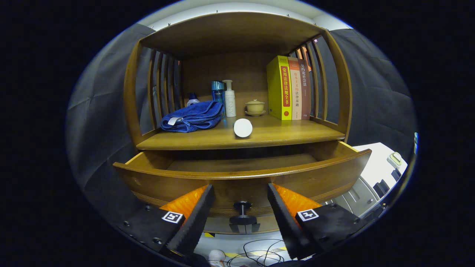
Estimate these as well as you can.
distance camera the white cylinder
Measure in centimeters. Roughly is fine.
24

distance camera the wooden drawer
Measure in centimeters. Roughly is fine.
14

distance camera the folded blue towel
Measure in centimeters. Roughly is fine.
33

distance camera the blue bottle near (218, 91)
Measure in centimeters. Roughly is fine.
47

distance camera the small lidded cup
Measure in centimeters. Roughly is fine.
48

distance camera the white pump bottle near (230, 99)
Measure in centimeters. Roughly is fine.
50

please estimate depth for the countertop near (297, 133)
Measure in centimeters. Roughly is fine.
27

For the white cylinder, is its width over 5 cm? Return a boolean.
False

